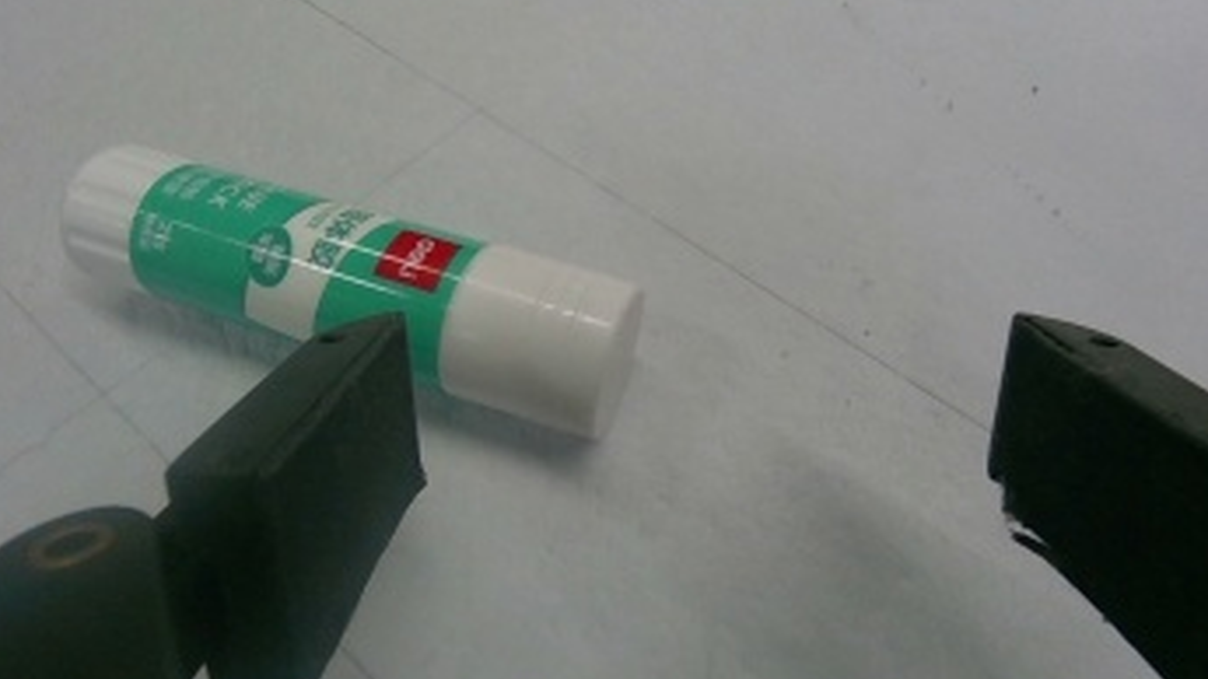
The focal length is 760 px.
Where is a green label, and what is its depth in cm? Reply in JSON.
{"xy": [299, 264], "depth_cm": 11.9}
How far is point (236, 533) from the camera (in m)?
0.062
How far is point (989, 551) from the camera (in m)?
0.124
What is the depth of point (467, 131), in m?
0.168
